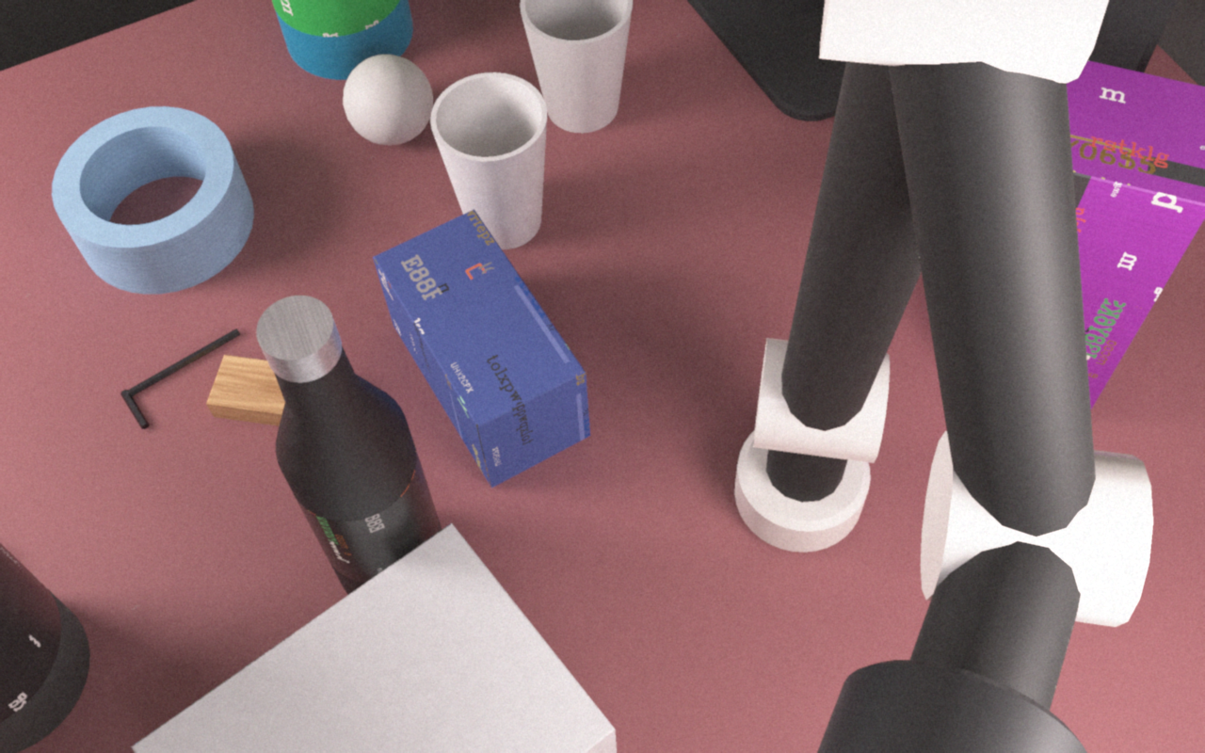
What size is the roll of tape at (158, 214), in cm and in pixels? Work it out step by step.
Real size: about 11.8 cm
Endpoints: (116, 115), (189, 286)
Apparent size = sqrt((189 - 116)^2 + (286 - 115)^2) = 186 px
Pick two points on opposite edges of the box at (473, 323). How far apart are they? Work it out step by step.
Real size: about 14.2 cm
Endpoints: (420, 235), (553, 454)
Apparent size = sqrt((553 - 420)^2 + (454 - 235)^2) = 256 px
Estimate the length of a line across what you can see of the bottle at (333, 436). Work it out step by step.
Real size: about 5.8 cm
Endpoints: (279, 465), (398, 403)
Apparent size = sqrt((398 - 279)^2 + (465 - 403)^2) = 134 px
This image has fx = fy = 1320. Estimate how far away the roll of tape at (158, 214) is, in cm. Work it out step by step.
Distance from the camera = focal length * real size / apparent size = 1320 * 11.8 / 186 = 83.7 cm
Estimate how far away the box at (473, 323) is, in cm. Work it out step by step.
Distance from the camera = focal length * real size / apparent size = 1320 * 14.2 / 256 = 73.2 cm
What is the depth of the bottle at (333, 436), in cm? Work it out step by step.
Distance from the camera = focal length * real size / apparent size = 1320 * 5.8 / 134 = 57.1 cm
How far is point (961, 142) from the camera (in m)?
0.311
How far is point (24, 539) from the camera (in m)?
0.725
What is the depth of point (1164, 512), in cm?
71.4
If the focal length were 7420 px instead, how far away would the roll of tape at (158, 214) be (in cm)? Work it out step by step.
Distance from the camera = focal length * real size / apparent size = 7420 * 11.8 / 186 = 470.7 cm
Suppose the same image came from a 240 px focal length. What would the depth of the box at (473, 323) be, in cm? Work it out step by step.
Distance from the camera = focal length * real size / apparent size = 240 * 14.2 / 256 = 13.3 cm
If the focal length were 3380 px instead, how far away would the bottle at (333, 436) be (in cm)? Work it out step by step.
Distance from the camera = focal length * real size / apparent size = 3380 * 5.8 / 134 = 146.3 cm
